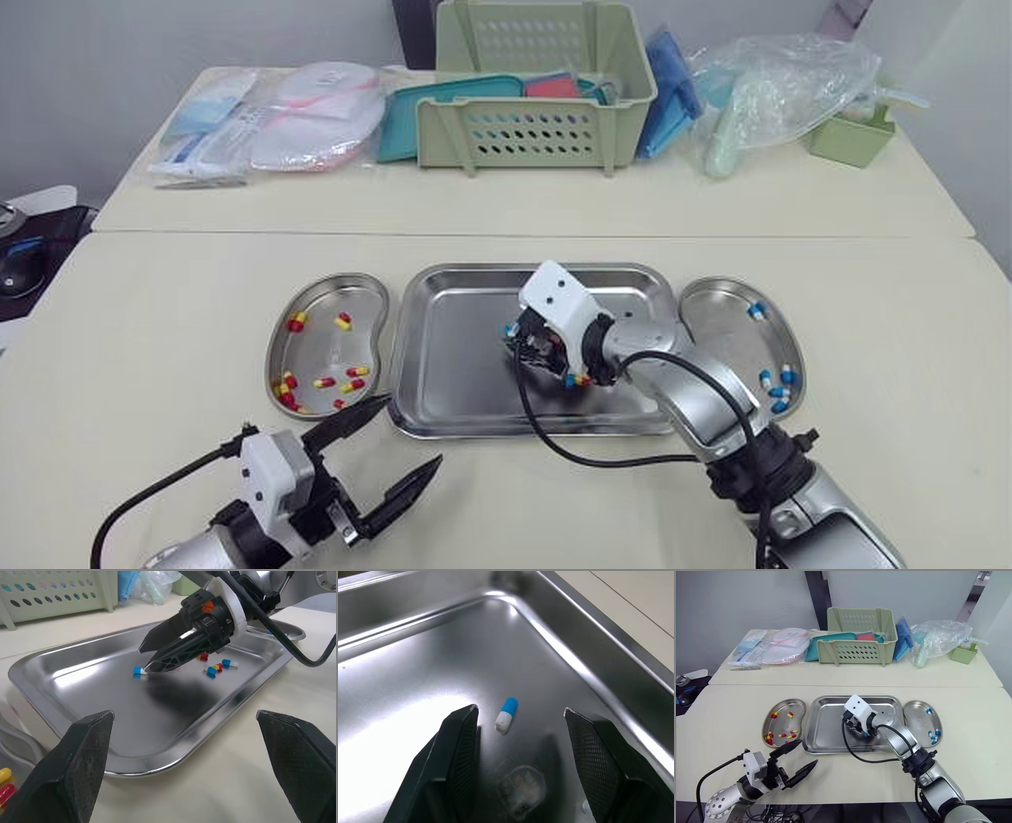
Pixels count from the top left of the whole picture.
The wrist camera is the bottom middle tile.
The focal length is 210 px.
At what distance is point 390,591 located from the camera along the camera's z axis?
0.13m

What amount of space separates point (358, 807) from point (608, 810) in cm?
9.9

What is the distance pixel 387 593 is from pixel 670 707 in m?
0.18

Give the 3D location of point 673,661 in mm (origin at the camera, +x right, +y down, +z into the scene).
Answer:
(129, -29, 156)

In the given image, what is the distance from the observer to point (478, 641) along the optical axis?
0.467ft

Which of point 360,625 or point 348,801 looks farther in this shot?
point 360,625

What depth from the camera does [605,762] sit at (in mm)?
64

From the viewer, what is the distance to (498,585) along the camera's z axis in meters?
0.16

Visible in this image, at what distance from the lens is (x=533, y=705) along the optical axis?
0.399 feet

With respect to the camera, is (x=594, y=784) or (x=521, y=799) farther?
(x=521, y=799)

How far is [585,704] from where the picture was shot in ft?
0.42

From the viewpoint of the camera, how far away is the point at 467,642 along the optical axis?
141mm

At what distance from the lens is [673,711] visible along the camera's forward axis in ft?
0.34

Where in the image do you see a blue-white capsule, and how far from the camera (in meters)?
(506, 713), 0.111 meters

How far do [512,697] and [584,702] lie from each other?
46mm

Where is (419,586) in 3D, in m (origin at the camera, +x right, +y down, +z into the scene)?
(-0.059, -0.075, 0.136)

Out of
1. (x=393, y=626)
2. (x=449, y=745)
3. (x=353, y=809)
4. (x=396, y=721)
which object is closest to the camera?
(x=449, y=745)

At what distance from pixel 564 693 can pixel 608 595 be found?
5.07 inches
